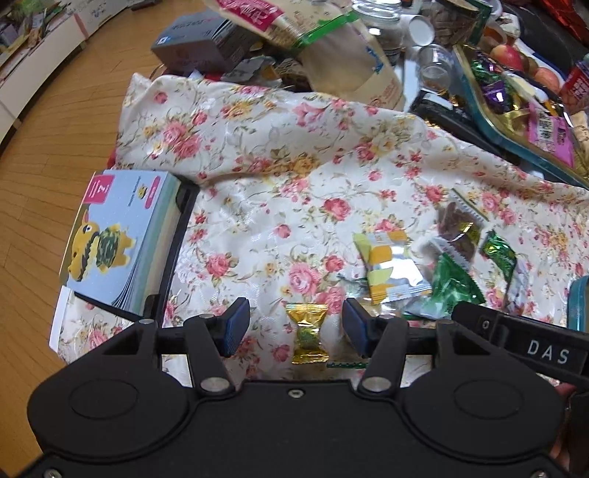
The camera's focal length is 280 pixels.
The z-distance from the camera to the yellow-silver packet near (x=387, y=268) is 0.218m.
From the yellow-silver packet near (x=387, y=268) to the floral cloth near (x=276, y=183) it is 0.135m.
The extra depth of the floral cloth near (x=276, y=183) over the green packet near (x=452, y=287) is 0.067m.
The depth of the cartoon cover near (x=117, y=235) is 0.212m.
In this photo, of the gold-wrapped candy near (x=307, y=332) and the spot at (x=219, y=248), the one closer to the camera is the gold-wrapped candy near (x=307, y=332).
From the lens, the spot at (x=264, y=180) is about 0.268m away.
